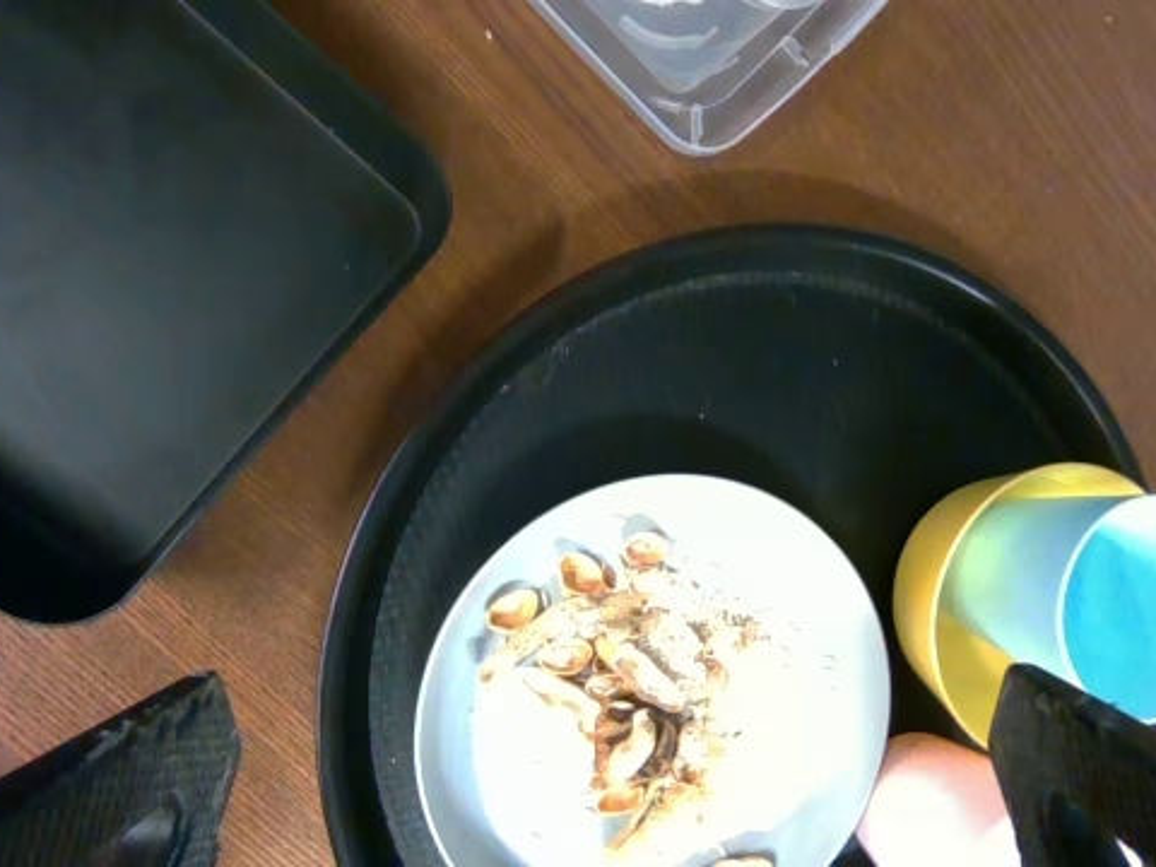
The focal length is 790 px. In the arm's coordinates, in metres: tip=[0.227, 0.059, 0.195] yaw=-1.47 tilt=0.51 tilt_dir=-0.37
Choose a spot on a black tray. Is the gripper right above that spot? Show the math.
Black tray: pixel (150, 208)
Where the gripper would land: (485, 518)
Error right in the picture ≈ -0.114 m
Error up in the picture ≈ 0.107 m
Picture right, in the arm's axes = (cos(yaw), sin(yaw)) = (cos(-1.47), sin(-1.47)) = (0.101, -0.995)
Picture up, in the arm's axes = (-sin(yaw), cos(yaw)) = (0.995, 0.101)
Move = error right * picture right + error up * picture up = -0.114 * (0.101, -0.995) + 0.107 * (0.995, 0.101) = (0.095, 0.124) m
Target = tip + move = (0.227, 0.059) + (0.095, 0.124) = (0.322, 0.183) m
Distance to move = sqrt(0.095^2 + 0.124^2) = 0.156 m
Lined up (within 0.02 m)? 0.156 >= 0.02, so no
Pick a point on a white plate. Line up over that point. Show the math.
White plate: pixel (755, 552)
Where the gripper would land: (485, 518)
Error right in the picture ≈ 0.106 m
Error up in the picture ≈ -0.016 m
Picture right, in the arm's axes = (cos(yaw), sin(yaw)) = (cos(-1.47), sin(-1.47)) = (0.101, -0.995)
Picture up, in the arm's axes = (-sin(yaw), cos(yaw)) = (0.995, 0.101)
Move = error right * picture right + error up * picture up = 0.106 * (0.101, -0.995) + (-0.016) * (0.995, 0.101) = (-0.005, -0.107) m
Target = tip + move = (0.227, 0.059) + (-0.005, -0.107) = (0.222, -0.048) m
Distance to move = sqrt((-0.005)^2 + (-0.107)^2) = 0.107 m
Lined up before moving (within 0.02 m)? 0.107 >= 0.02, so no
